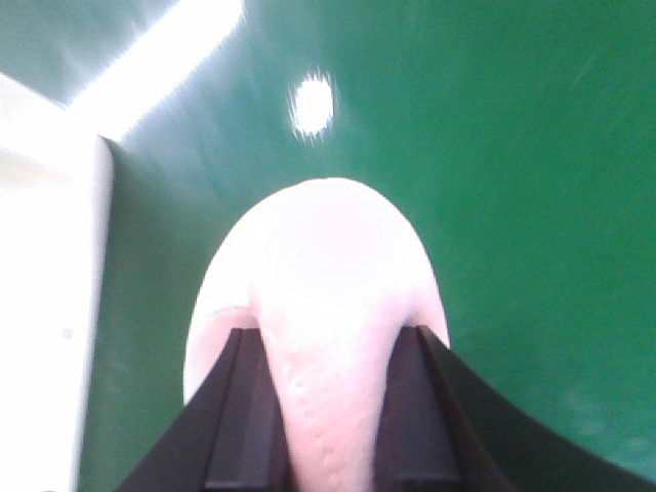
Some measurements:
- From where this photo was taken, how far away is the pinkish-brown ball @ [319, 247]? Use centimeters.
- Roughly 10.5 cm
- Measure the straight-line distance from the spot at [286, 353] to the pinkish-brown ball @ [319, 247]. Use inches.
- Roughly 0.9 in
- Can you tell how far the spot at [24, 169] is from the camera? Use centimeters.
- Roughly 27.6 cm
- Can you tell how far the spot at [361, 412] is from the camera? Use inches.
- Roughly 3.7 in
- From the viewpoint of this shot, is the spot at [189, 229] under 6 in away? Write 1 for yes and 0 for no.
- 0
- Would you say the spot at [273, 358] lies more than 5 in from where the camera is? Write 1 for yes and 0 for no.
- 0
